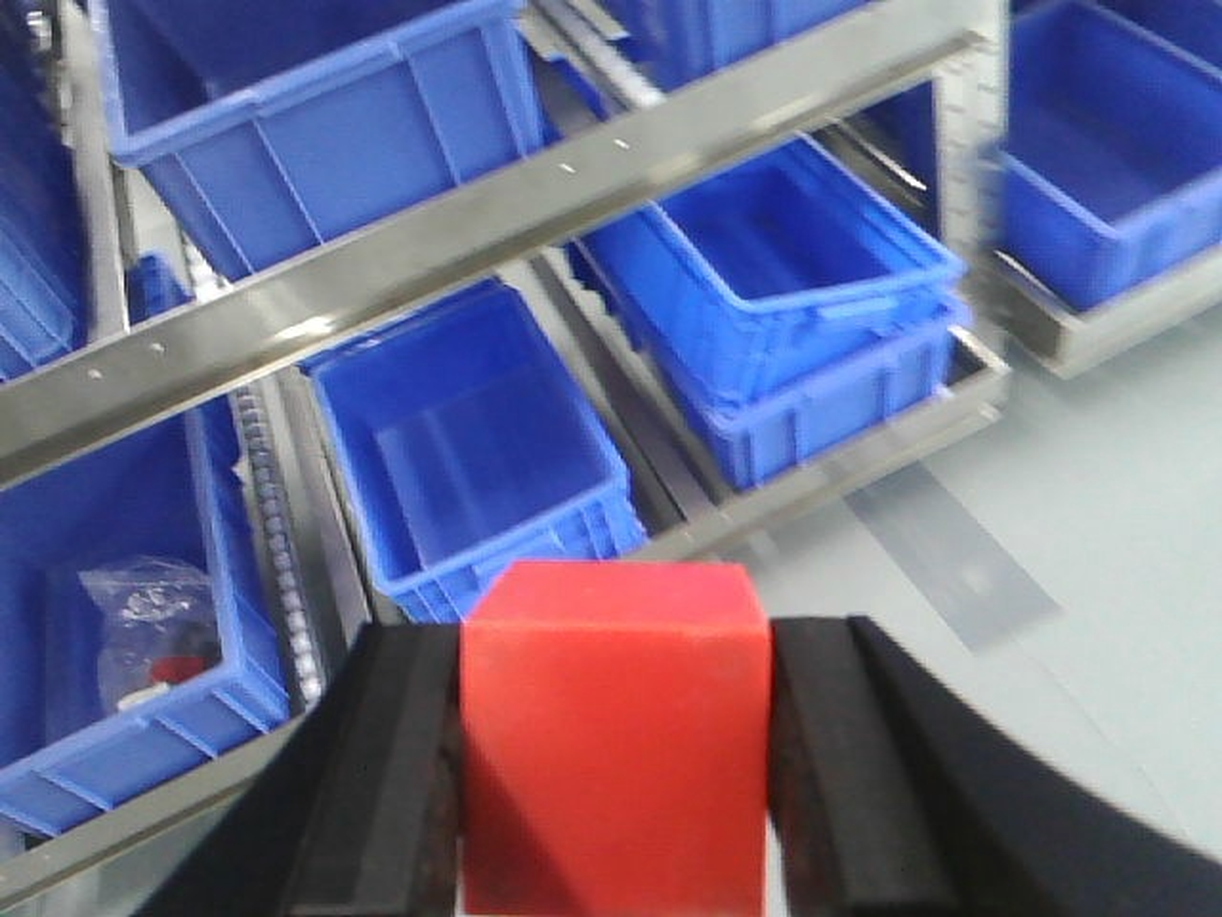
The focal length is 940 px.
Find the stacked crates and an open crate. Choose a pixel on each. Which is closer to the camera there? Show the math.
Stacked crates: at (800, 308), depth ≈ 105.1 cm
Open crate: at (468, 449), depth ≈ 137.7 cm
Compare the depths: 105.1 < 137.7
Closer to the camera: stacked crates
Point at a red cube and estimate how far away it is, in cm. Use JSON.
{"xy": [613, 669], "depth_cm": 10.2}
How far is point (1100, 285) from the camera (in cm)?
124.4
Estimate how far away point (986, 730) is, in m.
0.088
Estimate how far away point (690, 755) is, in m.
0.105
